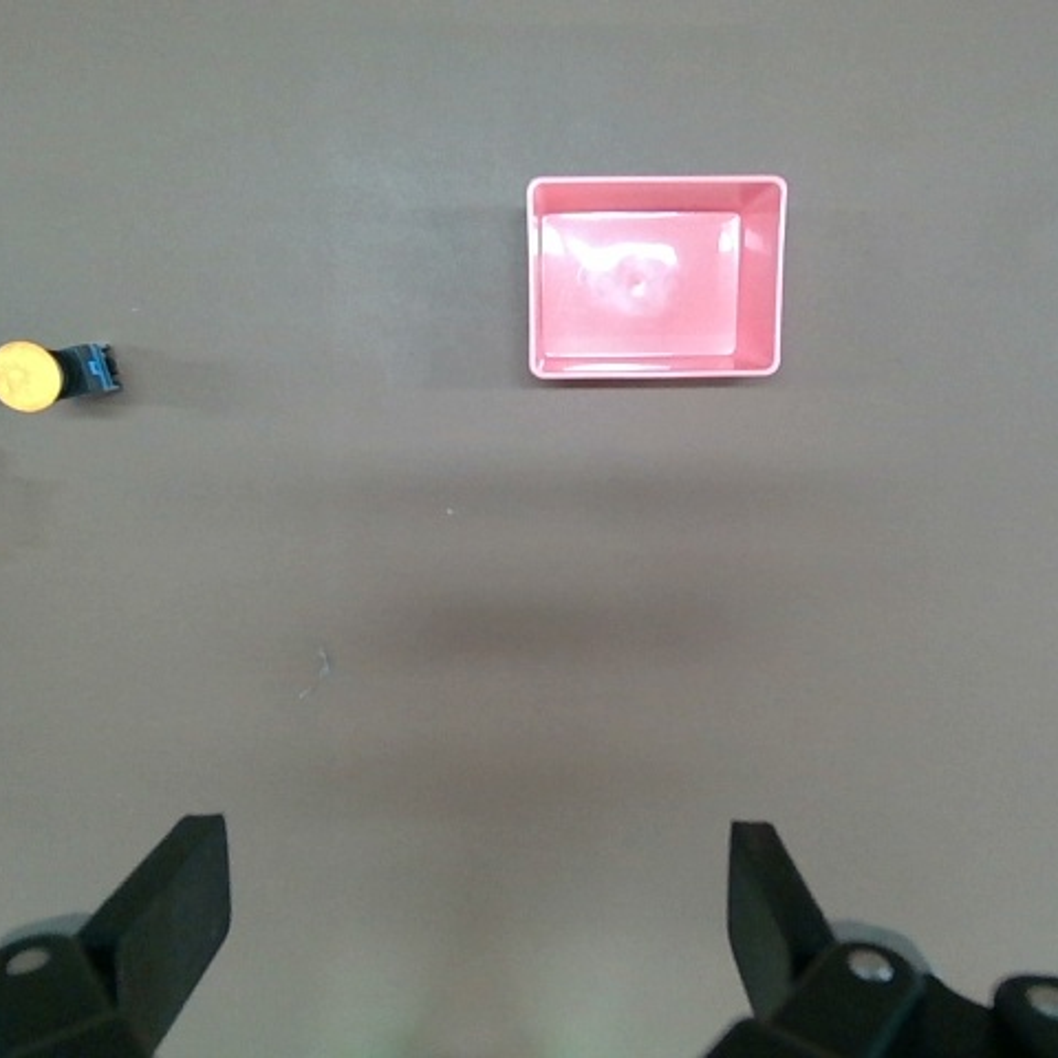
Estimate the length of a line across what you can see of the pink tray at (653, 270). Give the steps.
Physical span ≈ 15.1 cm
Edges: (530, 277), (781, 277)
Apparent span = 781 - 530 = 251 px
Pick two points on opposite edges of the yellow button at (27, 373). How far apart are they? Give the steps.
Physical span ≈ 3.7 cm
Edges: (1, 400), (48, 353)
Apparent span = √((48 - 1)² + (400 - 353)²) = 66 px
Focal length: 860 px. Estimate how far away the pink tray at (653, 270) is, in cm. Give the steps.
Distance = focal length × physical span / apparent span = 860 × 15.1 / 251 = 51.7 cm
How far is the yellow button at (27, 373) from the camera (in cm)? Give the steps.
Distance = focal length × physical span / apparent span = 860 × 3.7 / 66 = 48.2 cm
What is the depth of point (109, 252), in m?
0.532
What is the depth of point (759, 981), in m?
0.128
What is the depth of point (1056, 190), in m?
0.541
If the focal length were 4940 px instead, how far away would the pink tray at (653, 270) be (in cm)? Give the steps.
Distance = focal length × physical span / apparent span = 4940 × 15.1 / 251 = 297.2 cm
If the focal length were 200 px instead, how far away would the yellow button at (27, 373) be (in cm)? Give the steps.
Distance = focal length × physical span / apparent span = 200 × 3.7 / 66 = 11.2 cm
